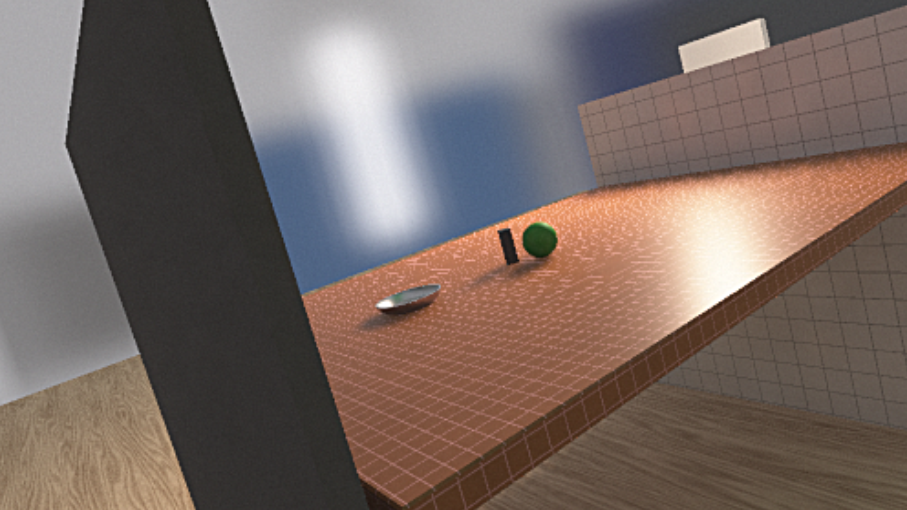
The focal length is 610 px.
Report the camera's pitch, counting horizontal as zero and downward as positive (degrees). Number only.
9

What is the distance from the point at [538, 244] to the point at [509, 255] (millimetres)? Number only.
63

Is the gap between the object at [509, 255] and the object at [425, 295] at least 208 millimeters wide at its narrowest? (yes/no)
No

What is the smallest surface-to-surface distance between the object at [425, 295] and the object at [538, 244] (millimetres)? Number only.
153

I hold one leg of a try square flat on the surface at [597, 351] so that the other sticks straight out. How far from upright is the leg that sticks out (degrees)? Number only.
0

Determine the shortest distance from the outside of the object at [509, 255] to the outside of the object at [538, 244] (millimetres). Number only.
14

